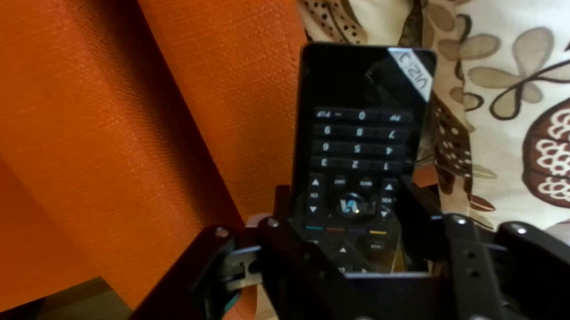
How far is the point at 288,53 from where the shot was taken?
19.2 cm

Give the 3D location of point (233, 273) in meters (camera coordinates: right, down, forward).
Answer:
(-0.019, 0.039, 0.115)

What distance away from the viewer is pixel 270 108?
0.201m

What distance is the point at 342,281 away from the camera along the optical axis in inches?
3.31

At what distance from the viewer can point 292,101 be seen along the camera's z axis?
0.202 metres

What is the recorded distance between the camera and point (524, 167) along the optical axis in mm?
220

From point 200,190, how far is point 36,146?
108 millimetres

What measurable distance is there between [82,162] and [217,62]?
10.0 centimetres

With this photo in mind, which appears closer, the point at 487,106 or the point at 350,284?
the point at 350,284

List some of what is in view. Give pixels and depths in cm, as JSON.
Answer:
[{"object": "Vizio remote controller", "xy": [356, 89], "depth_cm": 13.8}]

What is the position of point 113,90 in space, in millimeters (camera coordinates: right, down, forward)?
(-101, -42, 192)

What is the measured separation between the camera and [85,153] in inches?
7.58

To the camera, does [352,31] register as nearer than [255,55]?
No

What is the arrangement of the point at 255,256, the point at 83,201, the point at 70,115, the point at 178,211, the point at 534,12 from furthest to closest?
the point at 178,211 > the point at 83,201 > the point at 70,115 > the point at 534,12 > the point at 255,256

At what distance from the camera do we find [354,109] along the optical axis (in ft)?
0.464

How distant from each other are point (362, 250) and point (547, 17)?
0.149m

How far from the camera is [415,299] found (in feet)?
0.286

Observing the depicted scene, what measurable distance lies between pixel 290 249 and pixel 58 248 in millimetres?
470
